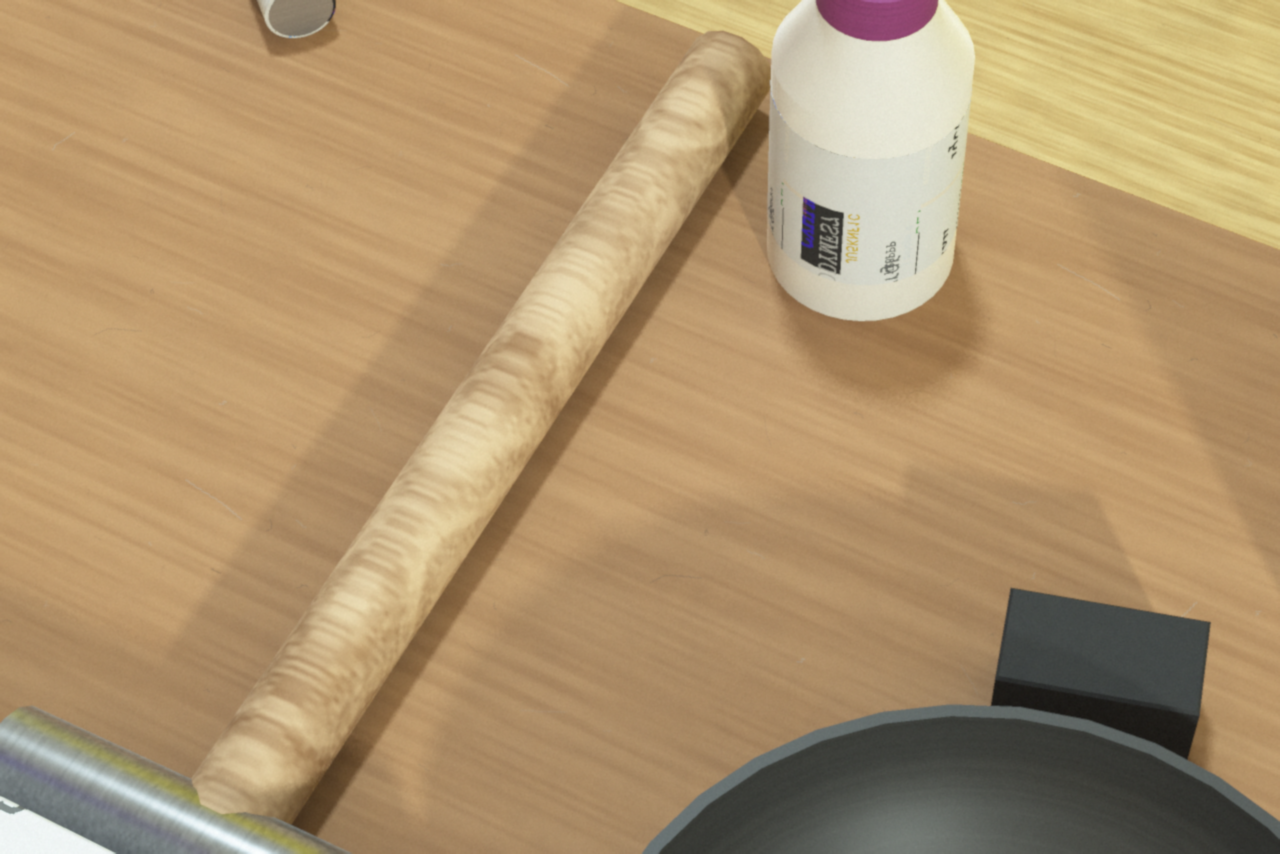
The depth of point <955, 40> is 682 millimeters.
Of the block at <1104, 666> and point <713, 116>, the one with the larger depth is point <713, 116>.
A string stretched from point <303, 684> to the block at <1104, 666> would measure 184 millimeters.
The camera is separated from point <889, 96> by 674 millimeters.
